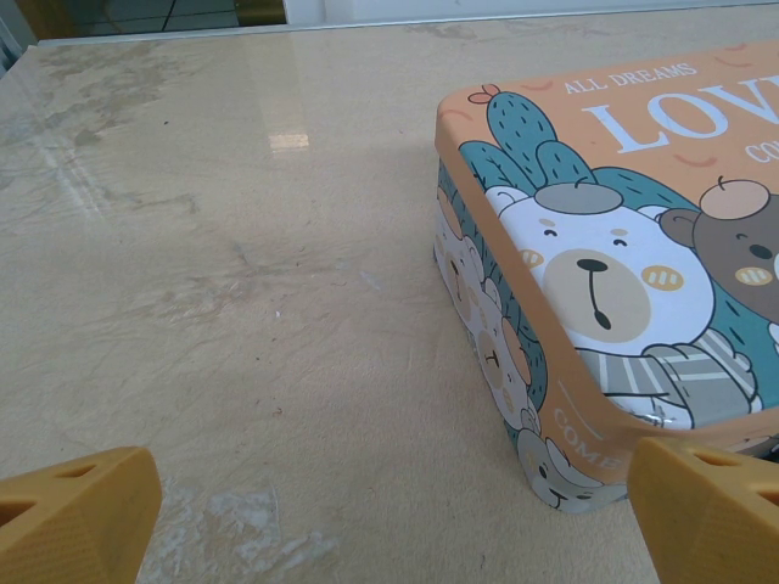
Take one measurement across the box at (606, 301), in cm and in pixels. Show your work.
Physical size: about 14.6 cm
Edges: (606, 68), (606, 503)
Apparent size = 503 - 68 = 435 px
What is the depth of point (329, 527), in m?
0.148
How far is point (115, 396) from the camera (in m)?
0.179
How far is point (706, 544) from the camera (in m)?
0.073
